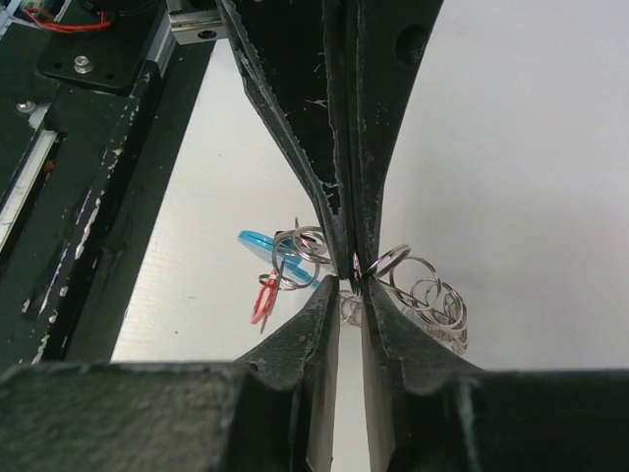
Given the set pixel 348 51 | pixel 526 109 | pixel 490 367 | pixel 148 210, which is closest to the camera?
pixel 348 51

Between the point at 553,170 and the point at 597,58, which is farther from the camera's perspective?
the point at 597,58

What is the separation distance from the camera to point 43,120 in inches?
13.41

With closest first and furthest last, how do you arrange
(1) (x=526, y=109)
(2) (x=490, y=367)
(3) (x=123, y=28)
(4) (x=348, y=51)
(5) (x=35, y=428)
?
1. (5) (x=35, y=428)
2. (4) (x=348, y=51)
3. (2) (x=490, y=367)
4. (3) (x=123, y=28)
5. (1) (x=526, y=109)

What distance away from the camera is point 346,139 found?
0.355 ft

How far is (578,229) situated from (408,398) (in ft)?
1.310

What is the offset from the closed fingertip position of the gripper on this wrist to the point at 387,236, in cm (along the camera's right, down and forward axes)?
(4.8, -1.7, 19.3)

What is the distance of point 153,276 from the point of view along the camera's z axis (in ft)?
1.015

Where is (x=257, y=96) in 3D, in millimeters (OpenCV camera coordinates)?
(-19, -48, 149)

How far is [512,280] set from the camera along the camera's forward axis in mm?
338

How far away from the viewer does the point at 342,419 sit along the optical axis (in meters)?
0.285

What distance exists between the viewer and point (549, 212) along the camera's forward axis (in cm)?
36.8

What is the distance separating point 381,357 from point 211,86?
0.349 meters

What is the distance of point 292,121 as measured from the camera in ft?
0.337

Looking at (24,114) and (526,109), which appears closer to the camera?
(24,114)

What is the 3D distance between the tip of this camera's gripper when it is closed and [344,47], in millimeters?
81

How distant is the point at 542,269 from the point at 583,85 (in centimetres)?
24.1

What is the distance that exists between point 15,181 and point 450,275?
0.331 meters

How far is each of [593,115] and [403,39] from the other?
0.440 metres

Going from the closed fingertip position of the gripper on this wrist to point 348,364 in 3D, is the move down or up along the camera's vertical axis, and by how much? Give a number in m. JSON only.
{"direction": "down", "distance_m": 0.074}

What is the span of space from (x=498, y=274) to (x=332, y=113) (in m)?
0.286

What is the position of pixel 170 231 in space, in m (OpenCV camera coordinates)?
(-0.105, -0.003, 0.323)

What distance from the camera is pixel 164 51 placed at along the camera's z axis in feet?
1.267

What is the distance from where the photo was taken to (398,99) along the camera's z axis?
0.102m

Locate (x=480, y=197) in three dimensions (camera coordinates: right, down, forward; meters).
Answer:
(0.148, -0.035, 0.366)

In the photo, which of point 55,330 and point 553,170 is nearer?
point 55,330

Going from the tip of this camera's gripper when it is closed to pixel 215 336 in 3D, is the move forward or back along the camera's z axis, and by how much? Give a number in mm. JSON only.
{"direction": "forward", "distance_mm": 149}
